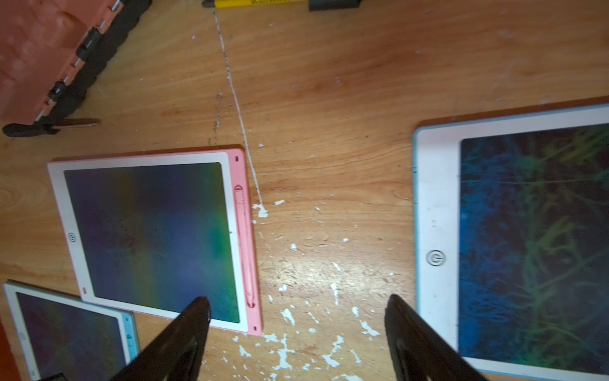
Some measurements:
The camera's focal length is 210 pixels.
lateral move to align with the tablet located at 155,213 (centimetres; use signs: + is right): -16.9
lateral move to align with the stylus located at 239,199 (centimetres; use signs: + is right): -6.1
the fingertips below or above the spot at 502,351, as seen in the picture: above
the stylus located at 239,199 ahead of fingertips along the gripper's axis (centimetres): 12.2
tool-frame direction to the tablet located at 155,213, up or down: down
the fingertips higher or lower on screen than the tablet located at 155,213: lower
